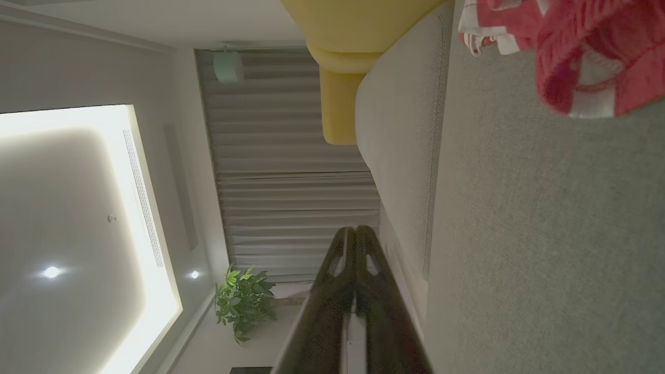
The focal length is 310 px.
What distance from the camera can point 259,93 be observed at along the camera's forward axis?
141.77 inches

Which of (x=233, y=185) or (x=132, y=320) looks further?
(x=233, y=185)

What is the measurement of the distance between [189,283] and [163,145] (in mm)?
1638

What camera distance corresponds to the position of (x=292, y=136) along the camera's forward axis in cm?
372.2

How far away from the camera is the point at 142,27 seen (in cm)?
239.6

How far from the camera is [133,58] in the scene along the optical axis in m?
2.964

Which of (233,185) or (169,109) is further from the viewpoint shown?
(233,185)

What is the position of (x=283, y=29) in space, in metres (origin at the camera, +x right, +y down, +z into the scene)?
(-0.380, -1.244, 2.585)

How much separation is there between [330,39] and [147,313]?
3089 millimetres

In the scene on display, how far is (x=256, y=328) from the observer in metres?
3.417

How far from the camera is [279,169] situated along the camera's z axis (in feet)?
12.609

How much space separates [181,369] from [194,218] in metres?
1.747

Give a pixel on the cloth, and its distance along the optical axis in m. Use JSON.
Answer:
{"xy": [611, 36], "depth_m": 0.115}

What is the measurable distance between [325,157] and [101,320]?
8.574 ft

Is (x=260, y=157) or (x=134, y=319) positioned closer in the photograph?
(x=134, y=319)

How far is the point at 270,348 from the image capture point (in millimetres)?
3108

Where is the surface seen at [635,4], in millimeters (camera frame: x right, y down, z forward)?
(100, -61, 97)

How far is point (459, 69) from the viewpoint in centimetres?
32.4
